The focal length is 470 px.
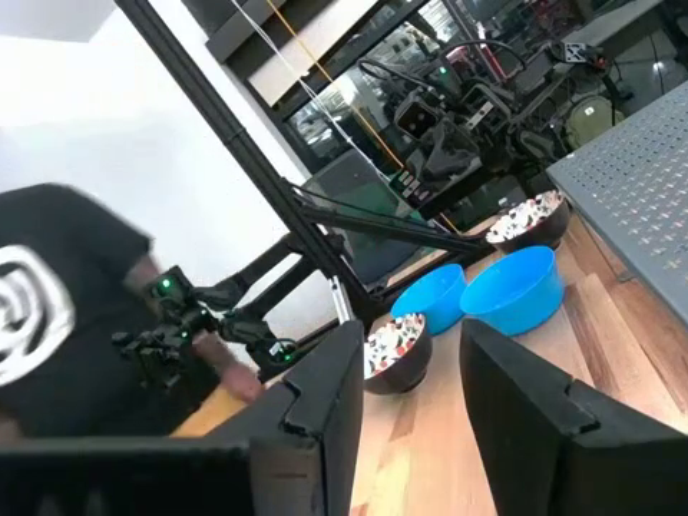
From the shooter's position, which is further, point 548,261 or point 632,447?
point 548,261

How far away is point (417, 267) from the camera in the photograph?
911 mm

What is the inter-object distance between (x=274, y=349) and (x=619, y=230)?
78.7 centimetres

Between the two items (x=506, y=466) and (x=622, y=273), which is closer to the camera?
(x=506, y=466)

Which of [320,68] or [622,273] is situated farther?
[320,68]

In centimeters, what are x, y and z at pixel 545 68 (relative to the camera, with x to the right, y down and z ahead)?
(32.6, -30.8, 73.1)

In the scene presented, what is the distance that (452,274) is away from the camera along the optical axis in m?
0.66

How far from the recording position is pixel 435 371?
0.54 metres

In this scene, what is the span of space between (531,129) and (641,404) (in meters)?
0.47

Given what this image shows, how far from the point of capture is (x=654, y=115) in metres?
0.36

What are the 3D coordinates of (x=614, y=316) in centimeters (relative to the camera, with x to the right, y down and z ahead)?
(24.6, 5.3, 40.7)

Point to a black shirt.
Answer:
[5,316]

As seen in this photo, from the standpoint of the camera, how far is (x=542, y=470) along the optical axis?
64 millimetres

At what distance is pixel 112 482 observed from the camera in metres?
0.04

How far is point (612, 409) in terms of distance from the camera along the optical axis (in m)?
0.06

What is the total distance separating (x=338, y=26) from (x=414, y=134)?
3.31 m

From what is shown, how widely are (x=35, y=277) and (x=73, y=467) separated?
87.0 centimetres

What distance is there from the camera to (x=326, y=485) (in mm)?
62
